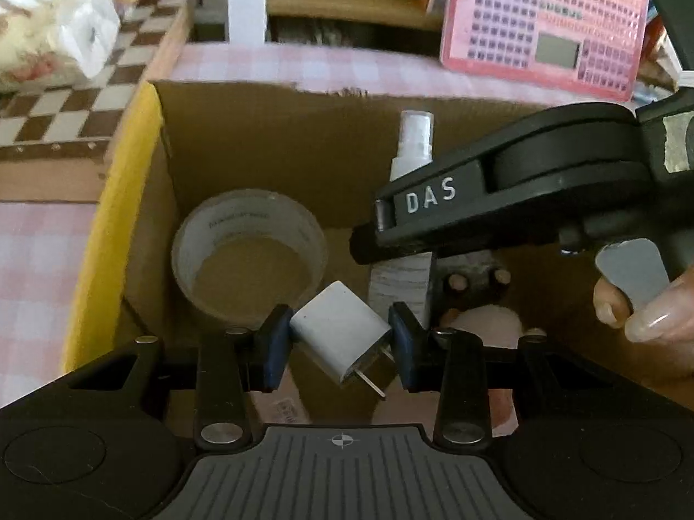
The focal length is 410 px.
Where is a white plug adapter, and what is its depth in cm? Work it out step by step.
Location: (340, 332)
Edge pixels: (324, 371), (375, 312)
Size in the image = sqrt((375 - 324)^2 + (371 - 312)^2) = 78 px
True size: about 2.5 cm
Distance from the camera = focal length * true size / size in the image = 410 * 2.5 / 78 = 13.1 cm
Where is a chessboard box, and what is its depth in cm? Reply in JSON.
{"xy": [79, 109], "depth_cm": 25.6}
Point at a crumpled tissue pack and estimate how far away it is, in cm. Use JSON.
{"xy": [46, 26], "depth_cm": 22.3}
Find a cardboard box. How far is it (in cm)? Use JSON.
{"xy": [288, 142], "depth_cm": 21.3}
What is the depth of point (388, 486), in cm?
4.9
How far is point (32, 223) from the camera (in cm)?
24.5
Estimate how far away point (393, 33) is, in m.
0.477
